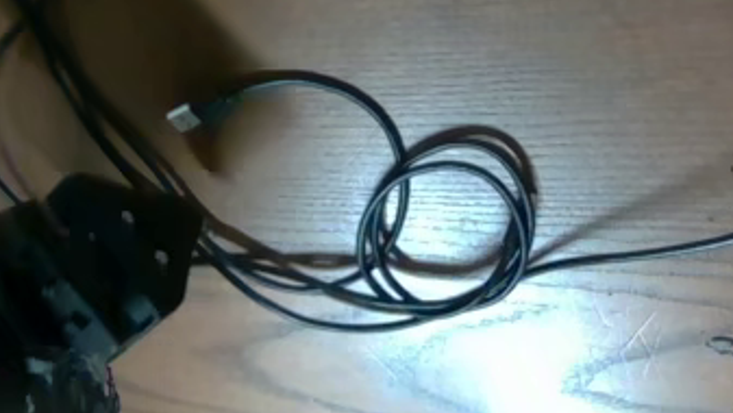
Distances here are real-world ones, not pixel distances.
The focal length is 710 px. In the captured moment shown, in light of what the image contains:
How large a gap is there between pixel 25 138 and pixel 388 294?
0.213 metres

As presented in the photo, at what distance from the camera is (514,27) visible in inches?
12.15

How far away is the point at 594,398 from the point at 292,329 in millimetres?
167

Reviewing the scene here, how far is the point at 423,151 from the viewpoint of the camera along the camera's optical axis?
13.39 inches

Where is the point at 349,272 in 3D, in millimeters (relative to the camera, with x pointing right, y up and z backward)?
(-8, -35, -375)

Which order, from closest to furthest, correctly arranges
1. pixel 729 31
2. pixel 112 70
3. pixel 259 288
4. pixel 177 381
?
1. pixel 729 31
2. pixel 112 70
3. pixel 259 288
4. pixel 177 381

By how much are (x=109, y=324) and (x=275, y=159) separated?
12.8 centimetres

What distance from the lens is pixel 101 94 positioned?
0.369 meters

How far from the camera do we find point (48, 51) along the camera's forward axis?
366 millimetres

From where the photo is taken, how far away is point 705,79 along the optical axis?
0.298 meters

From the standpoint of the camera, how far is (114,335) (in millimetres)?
262

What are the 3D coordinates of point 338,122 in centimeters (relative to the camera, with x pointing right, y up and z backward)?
(-1.3, 4.1, -34.5)

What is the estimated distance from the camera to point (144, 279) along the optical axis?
0.898 ft

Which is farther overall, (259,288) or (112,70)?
(259,288)

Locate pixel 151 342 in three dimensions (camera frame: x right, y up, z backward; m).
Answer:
(-0.124, -0.079, -0.423)

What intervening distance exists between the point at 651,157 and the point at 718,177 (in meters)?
0.032

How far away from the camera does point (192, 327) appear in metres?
0.412

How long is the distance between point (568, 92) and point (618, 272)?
0.094 metres

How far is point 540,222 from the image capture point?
340mm

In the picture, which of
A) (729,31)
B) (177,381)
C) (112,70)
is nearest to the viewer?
(729,31)

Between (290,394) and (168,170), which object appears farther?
(290,394)

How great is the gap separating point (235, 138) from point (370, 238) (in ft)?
0.278
